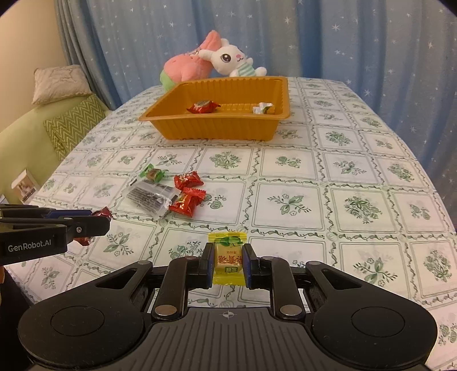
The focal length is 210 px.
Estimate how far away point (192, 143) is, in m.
0.393
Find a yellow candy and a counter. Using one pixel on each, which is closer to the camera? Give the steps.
Yellow candy: at (228, 262), depth ≈ 13.4 cm
Counter: at (357, 171), depth ≈ 28.7 cm
Depths: 13.4 < 28.7
Closer to the camera: yellow candy
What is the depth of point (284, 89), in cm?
37.5
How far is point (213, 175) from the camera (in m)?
0.317
